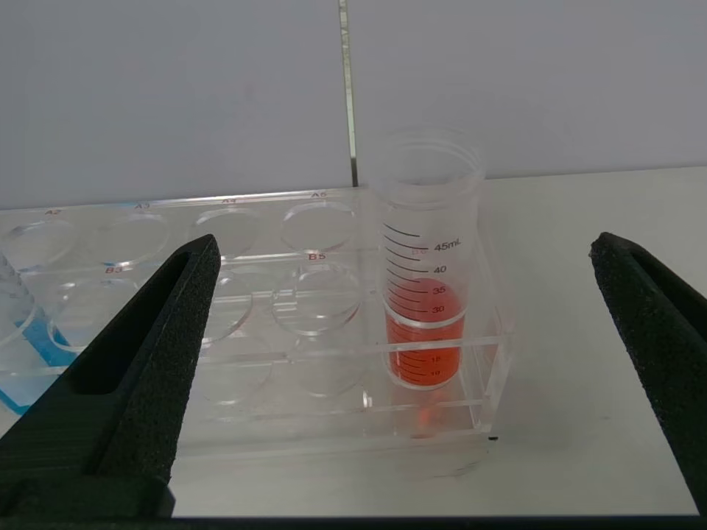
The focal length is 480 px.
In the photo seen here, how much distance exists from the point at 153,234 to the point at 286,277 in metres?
0.10

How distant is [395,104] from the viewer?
28.1 centimetres

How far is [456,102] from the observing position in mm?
282

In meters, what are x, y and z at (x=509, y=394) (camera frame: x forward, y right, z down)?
(0.219, 0.073, 0.060)

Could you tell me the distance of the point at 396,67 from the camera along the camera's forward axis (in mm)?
265

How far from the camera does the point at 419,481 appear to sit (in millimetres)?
194

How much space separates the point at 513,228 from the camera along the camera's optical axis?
0.986 ft

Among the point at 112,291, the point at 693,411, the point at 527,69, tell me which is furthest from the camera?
the point at 527,69

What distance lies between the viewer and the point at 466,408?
21.5cm

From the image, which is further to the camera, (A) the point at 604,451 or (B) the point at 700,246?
(B) the point at 700,246

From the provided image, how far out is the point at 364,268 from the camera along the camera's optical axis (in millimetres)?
267

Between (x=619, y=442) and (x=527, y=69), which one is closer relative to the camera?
(x=619, y=442)

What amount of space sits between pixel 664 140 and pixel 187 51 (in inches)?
11.90

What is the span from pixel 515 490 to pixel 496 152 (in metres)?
0.20

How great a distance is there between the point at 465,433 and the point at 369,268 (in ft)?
0.34

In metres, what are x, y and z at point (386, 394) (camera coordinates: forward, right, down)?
(0.217, 0.015, 0.059)

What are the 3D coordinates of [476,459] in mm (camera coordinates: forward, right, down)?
(198, 52, 82)

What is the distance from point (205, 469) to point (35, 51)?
0.762ft

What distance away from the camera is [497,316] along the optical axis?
251 millimetres

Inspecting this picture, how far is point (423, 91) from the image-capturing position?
0.904ft

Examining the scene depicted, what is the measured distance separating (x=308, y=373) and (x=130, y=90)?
0.623ft

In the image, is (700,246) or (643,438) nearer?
(643,438)

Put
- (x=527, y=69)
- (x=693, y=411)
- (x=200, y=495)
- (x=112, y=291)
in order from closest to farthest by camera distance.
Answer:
(x=693, y=411) < (x=200, y=495) < (x=112, y=291) < (x=527, y=69)
